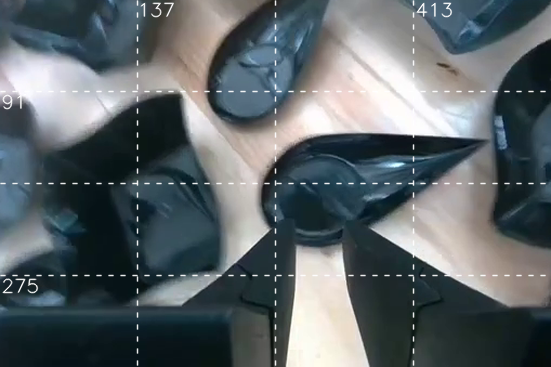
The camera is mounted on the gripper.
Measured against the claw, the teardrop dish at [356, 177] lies right.
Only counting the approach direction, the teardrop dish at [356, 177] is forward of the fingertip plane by 5.3 cm.
